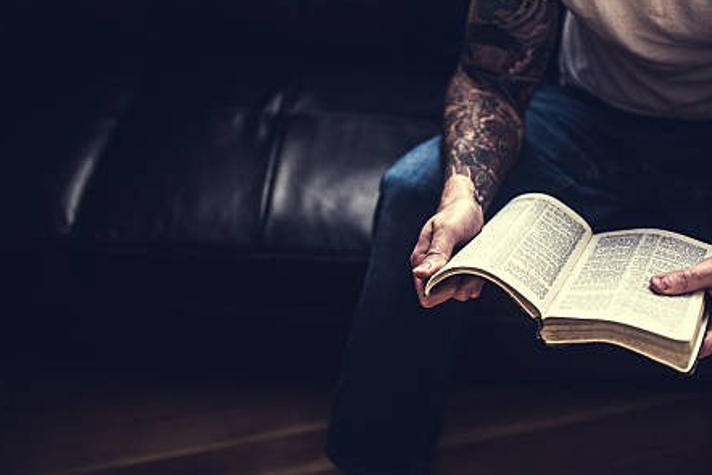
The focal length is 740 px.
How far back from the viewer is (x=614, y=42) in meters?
1.03

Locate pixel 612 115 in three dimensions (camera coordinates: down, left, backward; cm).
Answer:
(-19, -40, -114)

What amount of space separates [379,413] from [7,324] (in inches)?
30.5

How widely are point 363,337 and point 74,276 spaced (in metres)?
0.54

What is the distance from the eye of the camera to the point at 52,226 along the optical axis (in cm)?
123

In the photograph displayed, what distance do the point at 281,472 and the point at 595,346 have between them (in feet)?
1.86

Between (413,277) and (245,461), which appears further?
(245,461)

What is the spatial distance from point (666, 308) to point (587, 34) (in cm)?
53

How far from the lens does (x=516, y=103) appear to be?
1.10 metres

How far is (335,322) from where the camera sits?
4.13 feet

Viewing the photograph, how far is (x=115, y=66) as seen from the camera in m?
1.56

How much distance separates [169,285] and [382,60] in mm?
642

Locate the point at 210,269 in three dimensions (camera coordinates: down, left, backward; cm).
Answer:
(5, 24, -120)

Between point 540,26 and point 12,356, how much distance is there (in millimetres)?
1211

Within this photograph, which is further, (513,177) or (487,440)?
(487,440)

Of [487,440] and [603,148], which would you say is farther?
[487,440]

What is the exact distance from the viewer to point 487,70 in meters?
1.09

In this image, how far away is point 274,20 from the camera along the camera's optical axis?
1489 mm

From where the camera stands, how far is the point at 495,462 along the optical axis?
1290 millimetres

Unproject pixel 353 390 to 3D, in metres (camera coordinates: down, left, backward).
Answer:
(0.21, 0.00, -1.01)

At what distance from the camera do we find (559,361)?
1260 mm
